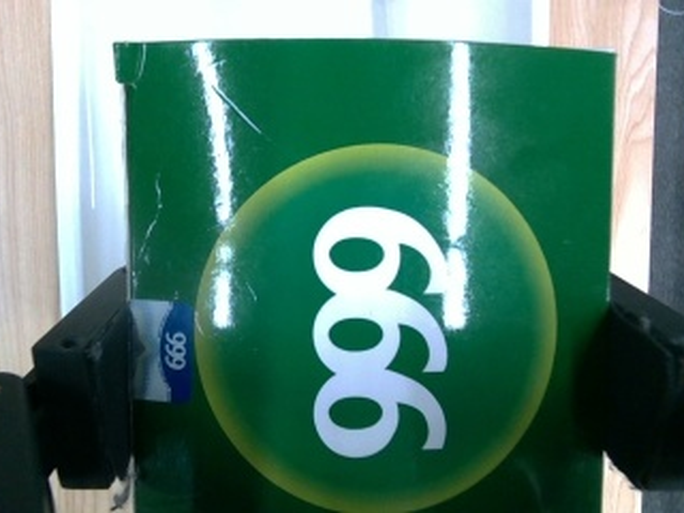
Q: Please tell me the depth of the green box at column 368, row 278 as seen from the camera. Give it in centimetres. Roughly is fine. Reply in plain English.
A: Looks like 7 centimetres.
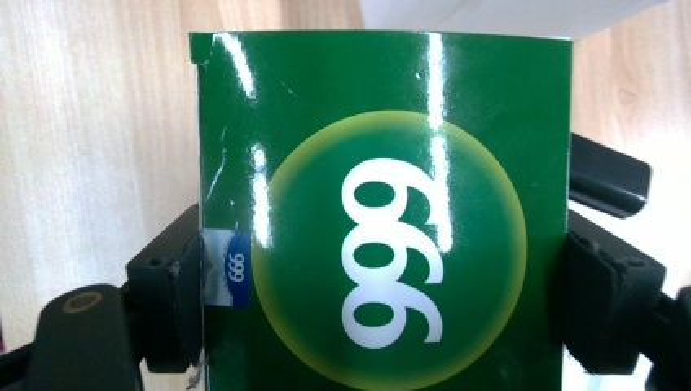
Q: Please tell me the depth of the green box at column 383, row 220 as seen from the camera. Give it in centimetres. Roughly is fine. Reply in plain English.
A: Looks like 7 centimetres.
